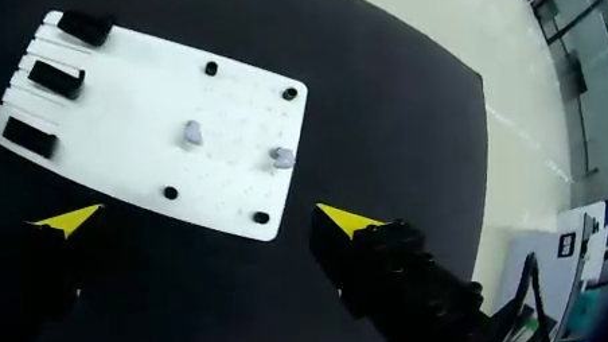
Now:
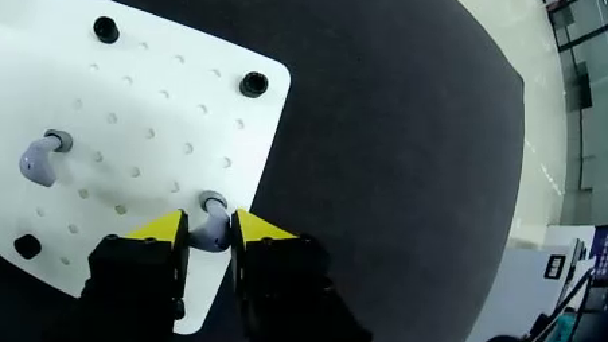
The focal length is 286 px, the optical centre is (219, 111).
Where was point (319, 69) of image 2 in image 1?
[322, 84]
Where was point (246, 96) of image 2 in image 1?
[286, 100]
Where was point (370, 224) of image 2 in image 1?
[364, 169]
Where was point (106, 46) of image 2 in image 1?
[212, 77]
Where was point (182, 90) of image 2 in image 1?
[255, 99]
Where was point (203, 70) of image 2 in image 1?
[265, 89]
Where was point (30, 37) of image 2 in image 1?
[160, 71]
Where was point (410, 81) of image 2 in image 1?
[378, 86]
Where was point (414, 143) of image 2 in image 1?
[385, 122]
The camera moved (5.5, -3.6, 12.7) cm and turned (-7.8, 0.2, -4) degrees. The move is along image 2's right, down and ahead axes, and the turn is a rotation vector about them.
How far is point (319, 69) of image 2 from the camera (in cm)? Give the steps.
In image 1: (322, 84)
Lens distortion: small
Corrected for the turn = (322, 84) rotated by (7.8, -0.2, 4) degrees = (326, 52)
Parallax in y = 52 - 69 = -17 px
Pixels from centre = 52 - 111 = -59 px
Depth = (focal length · move down - pixels from centre · move ahead) / parallax = (286 · (-3.6) - (-59) · 12.7) / (-17) = (-1029.6 - (-749.3)) / (-17) = -280.3 / (-17) = 16.5 cm
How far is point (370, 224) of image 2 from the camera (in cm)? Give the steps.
In image 1: (364, 169)
Lens distortion: too large to triangulate
Estimated depth ≈ 15.0 cm
